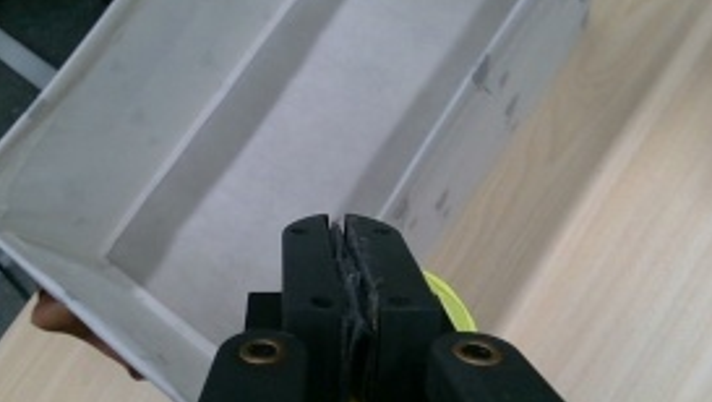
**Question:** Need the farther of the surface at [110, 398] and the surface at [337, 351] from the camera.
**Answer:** The surface at [110, 398].

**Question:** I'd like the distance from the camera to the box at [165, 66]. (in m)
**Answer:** 0.511 meters.

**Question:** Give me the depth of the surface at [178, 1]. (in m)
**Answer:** 0.488 meters.

